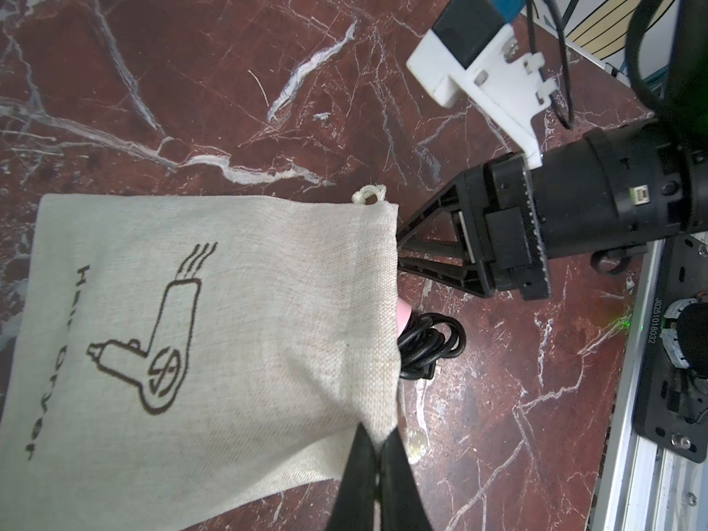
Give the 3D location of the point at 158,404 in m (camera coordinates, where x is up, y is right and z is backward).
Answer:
(-0.055, -0.082, -0.132)

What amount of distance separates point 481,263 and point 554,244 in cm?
3.8

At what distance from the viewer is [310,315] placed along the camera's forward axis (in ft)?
0.40

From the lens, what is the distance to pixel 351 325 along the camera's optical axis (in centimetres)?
10.7

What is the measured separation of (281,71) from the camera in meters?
0.27

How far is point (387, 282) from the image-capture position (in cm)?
10.9

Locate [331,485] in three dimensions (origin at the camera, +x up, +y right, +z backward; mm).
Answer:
(-148, -15, -216)

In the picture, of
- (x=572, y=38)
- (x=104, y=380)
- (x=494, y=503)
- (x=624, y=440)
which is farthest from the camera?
(x=572, y=38)

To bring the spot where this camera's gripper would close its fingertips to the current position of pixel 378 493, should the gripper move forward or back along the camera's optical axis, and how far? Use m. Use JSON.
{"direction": "back", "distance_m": 0.021}

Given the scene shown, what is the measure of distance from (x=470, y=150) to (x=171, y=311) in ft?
0.88

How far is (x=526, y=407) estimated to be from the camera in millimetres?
246

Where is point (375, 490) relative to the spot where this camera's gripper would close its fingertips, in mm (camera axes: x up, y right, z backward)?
(-3, -2, 21)

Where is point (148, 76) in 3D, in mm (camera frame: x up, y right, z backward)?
(140, -162, -249)

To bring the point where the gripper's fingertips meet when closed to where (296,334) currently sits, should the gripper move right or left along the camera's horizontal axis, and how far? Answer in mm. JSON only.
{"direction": "left", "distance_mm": 30}

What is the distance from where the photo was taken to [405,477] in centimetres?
7.0

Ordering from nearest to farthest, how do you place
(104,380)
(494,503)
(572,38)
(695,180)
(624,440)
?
(695,180) → (104,380) → (494,503) → (624,440) → (572,38)

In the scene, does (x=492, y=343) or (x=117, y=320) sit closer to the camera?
(x=117, y=320)

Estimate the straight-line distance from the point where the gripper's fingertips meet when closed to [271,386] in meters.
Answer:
0.04

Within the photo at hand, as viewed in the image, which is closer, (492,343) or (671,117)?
(671,117)

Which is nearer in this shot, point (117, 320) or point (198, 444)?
point (198, 444)

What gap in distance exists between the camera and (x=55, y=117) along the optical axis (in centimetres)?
23.5

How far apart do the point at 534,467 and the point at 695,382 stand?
176mm

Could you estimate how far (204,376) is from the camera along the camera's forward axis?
0.423 ft

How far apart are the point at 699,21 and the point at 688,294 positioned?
12.57 inches

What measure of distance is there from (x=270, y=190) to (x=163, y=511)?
0.631 ft

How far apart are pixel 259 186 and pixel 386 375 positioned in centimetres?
20.0

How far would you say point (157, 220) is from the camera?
0.19 m
